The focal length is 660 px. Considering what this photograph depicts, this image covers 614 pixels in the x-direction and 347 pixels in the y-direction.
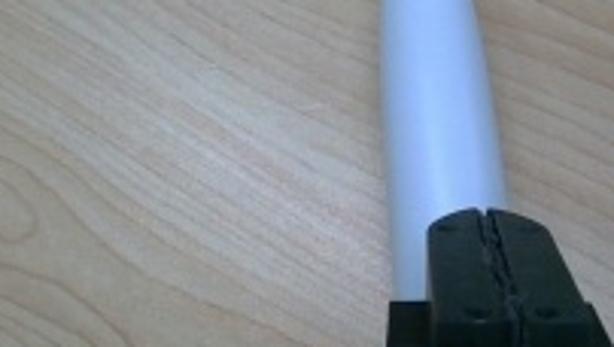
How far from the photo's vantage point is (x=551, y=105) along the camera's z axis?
0.15m

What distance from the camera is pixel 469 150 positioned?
121 millimetres

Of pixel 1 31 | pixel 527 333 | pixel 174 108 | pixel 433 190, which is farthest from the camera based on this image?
pixel 1 31

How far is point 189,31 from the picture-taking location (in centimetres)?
18.2

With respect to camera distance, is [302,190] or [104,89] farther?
[104,89]

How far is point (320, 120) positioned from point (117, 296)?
61 millimetres

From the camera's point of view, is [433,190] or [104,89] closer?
[433,190]

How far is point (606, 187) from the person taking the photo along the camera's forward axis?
0.460 feet

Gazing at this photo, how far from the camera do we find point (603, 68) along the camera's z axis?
0.502 feet

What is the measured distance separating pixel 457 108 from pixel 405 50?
0.02 metres

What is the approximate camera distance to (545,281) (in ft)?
0.26

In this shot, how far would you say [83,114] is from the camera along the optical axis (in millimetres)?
178

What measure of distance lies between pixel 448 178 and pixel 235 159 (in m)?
0.06

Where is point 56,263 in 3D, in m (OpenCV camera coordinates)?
(-0.056, 0.021, 0.161)

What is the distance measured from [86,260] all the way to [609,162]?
121mm

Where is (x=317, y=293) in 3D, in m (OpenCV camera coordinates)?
(0.003, 0.026, 0.145)

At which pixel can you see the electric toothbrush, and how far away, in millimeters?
(439, 117), 125 millimeters

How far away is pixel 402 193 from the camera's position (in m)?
0.12
